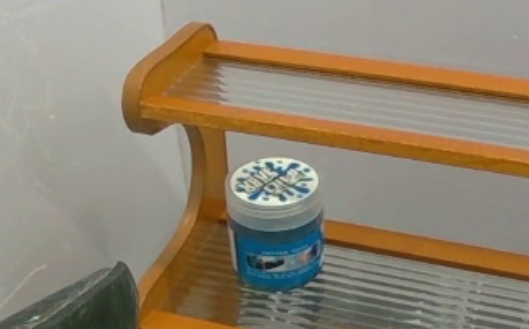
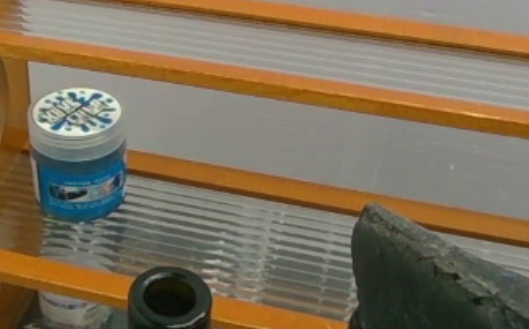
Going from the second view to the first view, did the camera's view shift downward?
no

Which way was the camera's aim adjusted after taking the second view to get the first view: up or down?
up

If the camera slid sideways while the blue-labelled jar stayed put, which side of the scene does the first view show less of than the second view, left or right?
right

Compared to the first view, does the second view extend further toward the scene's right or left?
right

